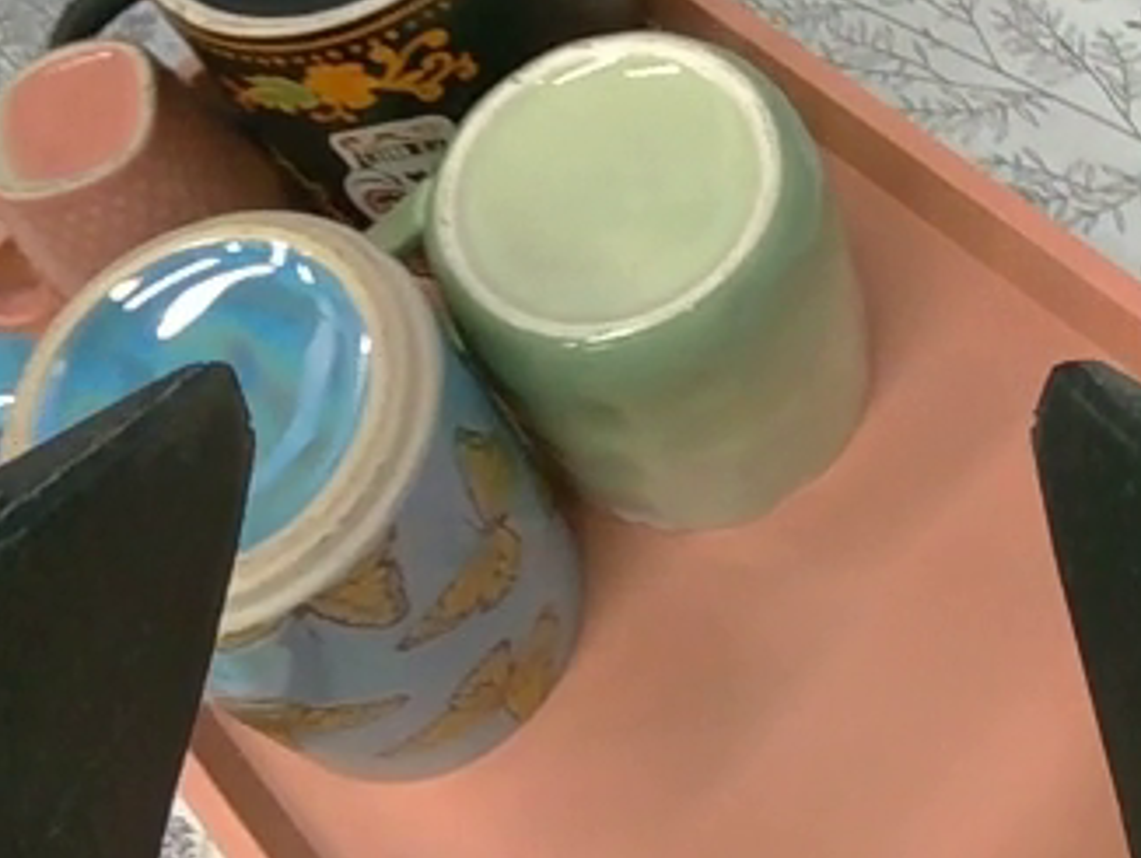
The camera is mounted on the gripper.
In the real world, how long is the green mug at pixel (617, 218)?
About 11.4 centimeters
To grasp the green mug at pixel (617, 218), what opening width is needed?
About 7.8 centimeters
Can you tell how far the tray at pixel (782, 838) is from the camera?
About 32.0 centimeters
Where along the depth axis is the green mug at pixel (617, 218), counting from the camera?
About 30.1 centimeters
